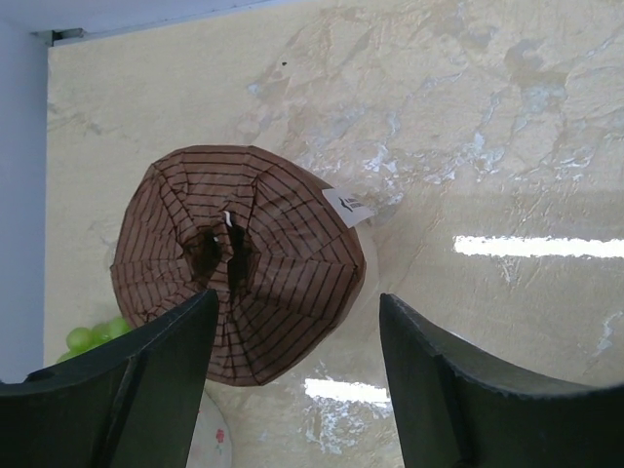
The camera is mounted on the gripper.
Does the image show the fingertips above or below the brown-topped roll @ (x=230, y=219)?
Below
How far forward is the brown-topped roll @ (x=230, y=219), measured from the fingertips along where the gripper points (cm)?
Roughly 3.4 cm
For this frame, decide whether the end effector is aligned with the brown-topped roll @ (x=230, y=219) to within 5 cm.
Yes
